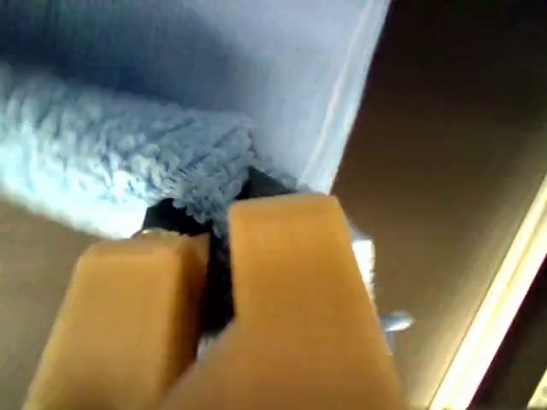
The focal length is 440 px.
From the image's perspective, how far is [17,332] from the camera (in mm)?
207

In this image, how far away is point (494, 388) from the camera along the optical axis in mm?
471

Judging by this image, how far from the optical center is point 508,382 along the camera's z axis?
46.1 cm
